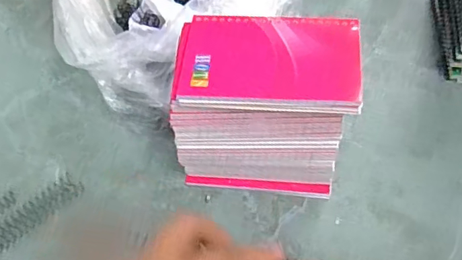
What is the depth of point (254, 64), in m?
0.364
